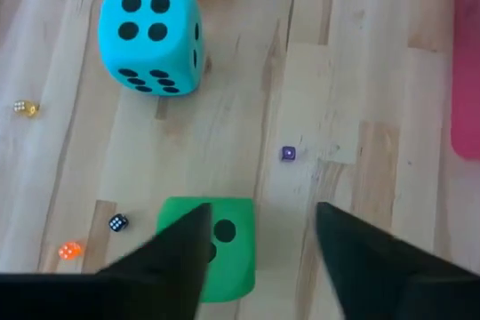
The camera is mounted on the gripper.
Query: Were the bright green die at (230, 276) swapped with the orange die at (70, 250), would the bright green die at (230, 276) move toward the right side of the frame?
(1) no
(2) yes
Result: (1) no
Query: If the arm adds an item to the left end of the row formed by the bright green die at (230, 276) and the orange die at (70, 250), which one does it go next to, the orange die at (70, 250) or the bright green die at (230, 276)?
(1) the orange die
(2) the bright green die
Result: (1) the orange die
